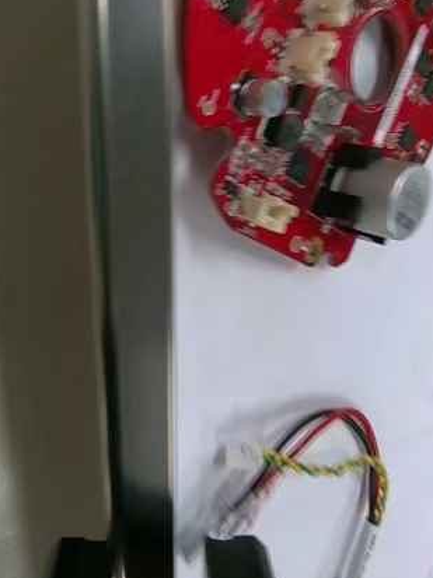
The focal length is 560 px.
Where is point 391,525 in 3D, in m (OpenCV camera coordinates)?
(0.063, 0.085, 0.206)

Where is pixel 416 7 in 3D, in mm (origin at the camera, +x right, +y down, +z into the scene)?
(43, -60, 122)

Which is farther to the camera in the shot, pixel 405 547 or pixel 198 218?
pixel 405 547

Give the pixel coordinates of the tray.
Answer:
(133, 257)

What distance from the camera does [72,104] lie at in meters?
0.095

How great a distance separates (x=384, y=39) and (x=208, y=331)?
7.8 centimetres

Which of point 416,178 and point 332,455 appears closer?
point 416,178

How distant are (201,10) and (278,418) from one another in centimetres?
10.5

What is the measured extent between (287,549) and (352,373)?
0.059 metres

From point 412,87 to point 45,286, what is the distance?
95 mm

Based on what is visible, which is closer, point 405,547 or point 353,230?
point 353,230

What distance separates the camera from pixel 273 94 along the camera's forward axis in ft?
0.321

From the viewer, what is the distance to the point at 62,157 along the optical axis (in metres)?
0.097

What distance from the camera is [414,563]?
0.226m

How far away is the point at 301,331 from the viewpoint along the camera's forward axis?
5.89 inches

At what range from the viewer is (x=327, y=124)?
0.374ft

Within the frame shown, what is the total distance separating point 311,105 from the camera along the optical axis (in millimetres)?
109

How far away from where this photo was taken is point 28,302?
0.101 meters
